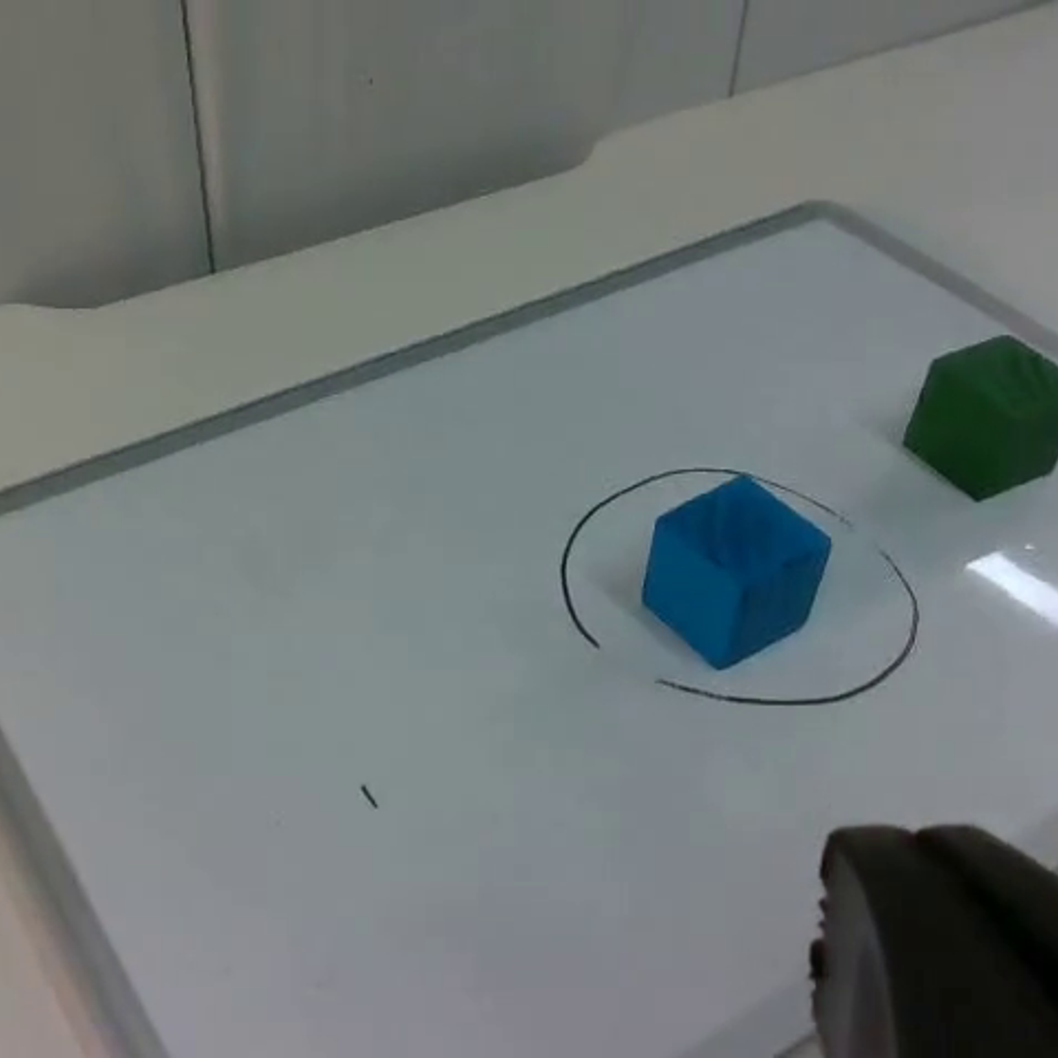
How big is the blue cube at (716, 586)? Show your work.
Real size ≈ 6.7 cm
Edges: (676, 631), (788, 506)
Apparent size = sqrt((788 - 676)^2 + (631 - 506)^2) = 168 px
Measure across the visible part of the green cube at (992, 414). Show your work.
Real size ≈ 6.8 cm
Edges: (949, 480), (1035, 351)
Apparent size = sqrt((1035 - 949)^2 + (480 - 351)^2) = 155 px
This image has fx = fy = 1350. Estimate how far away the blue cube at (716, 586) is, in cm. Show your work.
Distance = focal length * real size / apparent size = 1350 * 6.7 / 168 = 53.8 cm
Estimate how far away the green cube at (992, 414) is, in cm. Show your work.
Distance = focal length * real size / apparent size = 1350 * 6.8 / 155 = 59.2 cm
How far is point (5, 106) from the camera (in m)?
0.695
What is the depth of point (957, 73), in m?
0.981
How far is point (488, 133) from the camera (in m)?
0.870
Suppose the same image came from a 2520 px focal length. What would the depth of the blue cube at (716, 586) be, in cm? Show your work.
Distance = focal length * real size / apparent size = 2520 * 6.7 / 168 = 100.5 cm
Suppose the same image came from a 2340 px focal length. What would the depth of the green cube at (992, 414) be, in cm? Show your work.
Distance = focal length * real size / apparent size = 2340 * 6.8 / 155 = 102.7 cm
